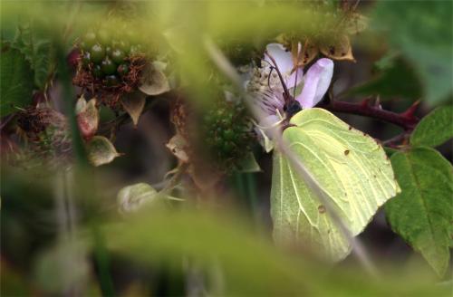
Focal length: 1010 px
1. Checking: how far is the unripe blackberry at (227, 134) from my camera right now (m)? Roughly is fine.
0.22
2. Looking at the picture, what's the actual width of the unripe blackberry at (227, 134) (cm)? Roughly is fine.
1
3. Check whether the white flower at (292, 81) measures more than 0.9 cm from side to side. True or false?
true
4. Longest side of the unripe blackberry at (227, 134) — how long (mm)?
15
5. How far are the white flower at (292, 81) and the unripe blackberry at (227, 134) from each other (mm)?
25
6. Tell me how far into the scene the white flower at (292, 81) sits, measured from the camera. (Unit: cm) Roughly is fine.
24
